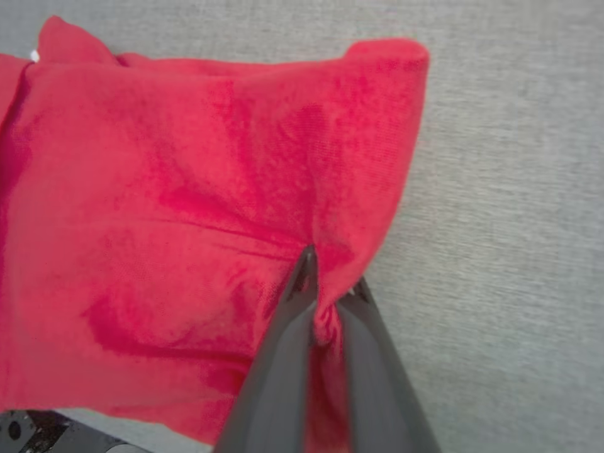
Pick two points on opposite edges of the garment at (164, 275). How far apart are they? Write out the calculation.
Real size ≈ 16.8 cm
Opposite edges: (148, 421), (188, 59)
Size in pixels = √((188 − 148)² + (421 − 59)²) = 364 px
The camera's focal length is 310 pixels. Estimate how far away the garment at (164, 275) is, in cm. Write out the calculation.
Distance from the camera = focal length × real size / size in pixels = 310 × 16.8 / 364 = 14.3 cm
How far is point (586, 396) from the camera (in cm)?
11.1
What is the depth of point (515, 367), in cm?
11.6
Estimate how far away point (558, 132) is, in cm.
11.7
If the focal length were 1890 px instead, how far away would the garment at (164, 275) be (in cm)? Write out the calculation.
Distance from the camera = focal length × real size / size in pixels = 1890 × 16.8 / 364 = 87.2 cm
